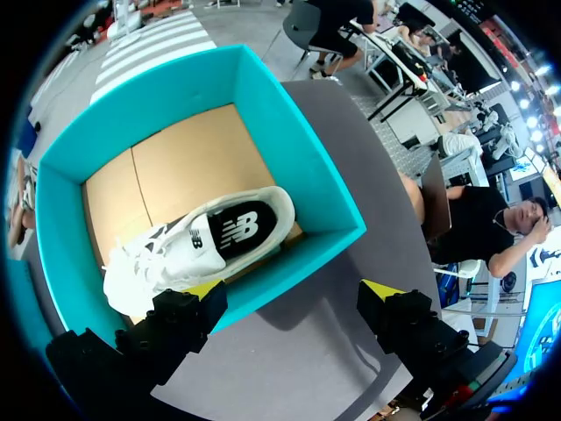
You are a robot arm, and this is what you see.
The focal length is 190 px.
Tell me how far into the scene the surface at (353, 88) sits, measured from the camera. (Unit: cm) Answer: 163.1 centimeters
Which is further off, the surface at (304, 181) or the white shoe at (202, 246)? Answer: the surface at (304, 181)
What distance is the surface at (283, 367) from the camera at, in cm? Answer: 24.6 centimeters
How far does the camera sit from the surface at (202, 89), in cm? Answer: 21.7 centimeters
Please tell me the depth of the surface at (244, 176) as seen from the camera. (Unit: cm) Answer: 28.0 centimeters
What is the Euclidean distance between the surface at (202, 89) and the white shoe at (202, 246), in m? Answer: 0.246 meters
